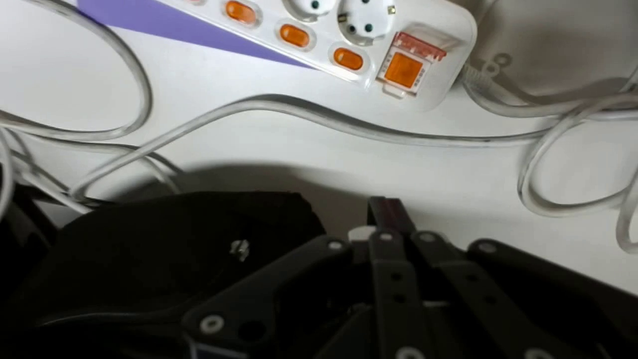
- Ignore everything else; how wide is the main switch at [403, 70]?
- roughly 0.9 inches
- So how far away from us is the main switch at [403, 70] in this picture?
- roughly 10.4 inches
